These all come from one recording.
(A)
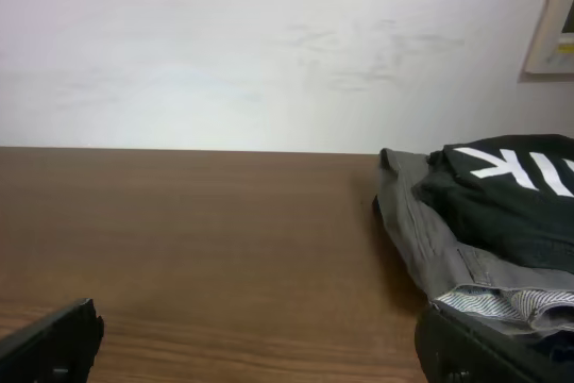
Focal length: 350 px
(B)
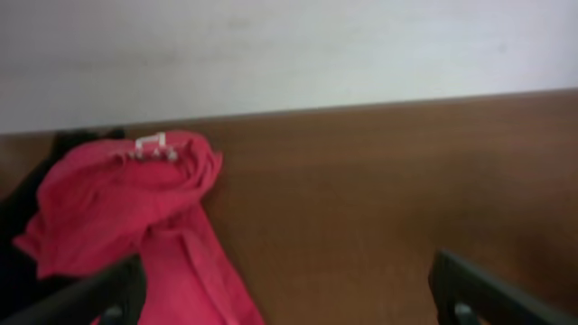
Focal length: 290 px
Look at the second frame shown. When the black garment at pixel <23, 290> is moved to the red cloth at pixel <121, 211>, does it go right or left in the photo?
right
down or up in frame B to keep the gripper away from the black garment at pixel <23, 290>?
up
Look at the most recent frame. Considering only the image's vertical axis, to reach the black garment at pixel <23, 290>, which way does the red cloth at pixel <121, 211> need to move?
down
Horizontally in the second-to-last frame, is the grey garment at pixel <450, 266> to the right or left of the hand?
right
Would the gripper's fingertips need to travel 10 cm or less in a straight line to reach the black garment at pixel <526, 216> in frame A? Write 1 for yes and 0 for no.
0
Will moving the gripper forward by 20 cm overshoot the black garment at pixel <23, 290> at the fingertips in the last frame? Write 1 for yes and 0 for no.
1
